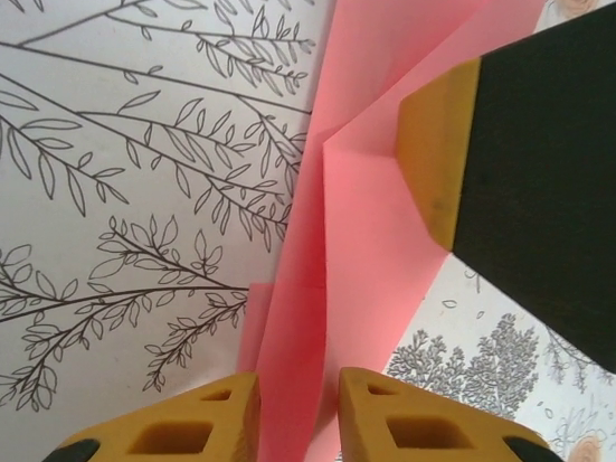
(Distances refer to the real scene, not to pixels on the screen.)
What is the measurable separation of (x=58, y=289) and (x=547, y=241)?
0.287 ft

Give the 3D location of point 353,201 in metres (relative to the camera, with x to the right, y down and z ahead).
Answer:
(0.012, -0.008, 0.118)

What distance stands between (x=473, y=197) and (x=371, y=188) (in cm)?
4.2

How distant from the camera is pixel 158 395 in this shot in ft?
0.315

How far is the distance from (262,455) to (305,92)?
0.299 feet

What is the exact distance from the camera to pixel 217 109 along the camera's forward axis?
9.6 centimetres

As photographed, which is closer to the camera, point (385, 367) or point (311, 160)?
point (311, 160)

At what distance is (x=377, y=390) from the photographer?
82 mm

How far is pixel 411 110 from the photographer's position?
99 millimetres

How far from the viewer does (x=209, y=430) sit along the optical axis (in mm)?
68

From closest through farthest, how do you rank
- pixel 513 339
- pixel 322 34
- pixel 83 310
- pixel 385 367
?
pixel 83 310
pixel 322 34
pixel 385 367
pixel 513 339

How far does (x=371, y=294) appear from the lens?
0.126 m

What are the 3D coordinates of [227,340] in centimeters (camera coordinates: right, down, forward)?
(-1.9, 2.6, 10.4)

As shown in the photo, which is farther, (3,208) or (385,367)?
(385,367)

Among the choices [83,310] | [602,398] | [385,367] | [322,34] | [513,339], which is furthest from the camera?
[602,398]

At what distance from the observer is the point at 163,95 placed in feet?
0.291

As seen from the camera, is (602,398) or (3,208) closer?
(3,208)

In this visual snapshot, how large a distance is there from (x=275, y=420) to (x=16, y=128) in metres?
0.087

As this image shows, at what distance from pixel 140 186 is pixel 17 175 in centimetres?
2.2

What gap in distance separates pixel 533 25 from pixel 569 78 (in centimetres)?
10.7

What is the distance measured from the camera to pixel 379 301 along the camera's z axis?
12.8 cm

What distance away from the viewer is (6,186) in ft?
0.246

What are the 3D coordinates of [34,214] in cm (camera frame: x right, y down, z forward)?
(-5.0, -0.3, 7.8)
